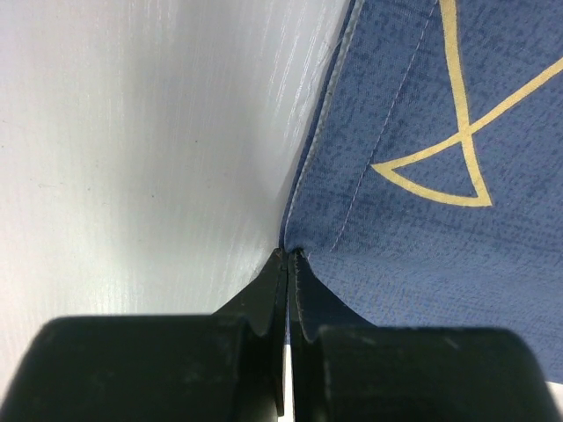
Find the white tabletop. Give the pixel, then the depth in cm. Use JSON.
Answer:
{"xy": [132, 158], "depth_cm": 12.3}

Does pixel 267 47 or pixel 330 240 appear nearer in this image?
pixel 267 47

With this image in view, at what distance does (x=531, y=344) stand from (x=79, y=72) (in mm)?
246

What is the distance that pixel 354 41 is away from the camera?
101 millimetres

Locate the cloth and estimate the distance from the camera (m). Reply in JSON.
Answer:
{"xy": [440, 255], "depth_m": 0.143}

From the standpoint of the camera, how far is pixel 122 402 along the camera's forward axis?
30mm

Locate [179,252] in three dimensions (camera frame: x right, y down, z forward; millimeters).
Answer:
(-46, 18, 149)

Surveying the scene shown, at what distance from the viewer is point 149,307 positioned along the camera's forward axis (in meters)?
0.17

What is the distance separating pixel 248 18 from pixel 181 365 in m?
0.10

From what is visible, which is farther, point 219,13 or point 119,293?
point 119,293

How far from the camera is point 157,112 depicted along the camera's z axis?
0.11 meters

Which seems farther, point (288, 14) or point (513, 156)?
point (513, 156)

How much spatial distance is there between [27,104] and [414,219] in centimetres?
14.2

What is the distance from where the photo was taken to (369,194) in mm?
128

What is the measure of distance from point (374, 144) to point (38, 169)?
0.12 metres

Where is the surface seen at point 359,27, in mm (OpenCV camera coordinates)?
(21, -53, 99)

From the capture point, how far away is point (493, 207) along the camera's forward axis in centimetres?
13.2

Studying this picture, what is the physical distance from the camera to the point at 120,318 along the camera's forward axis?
35 mm

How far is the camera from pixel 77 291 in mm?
163
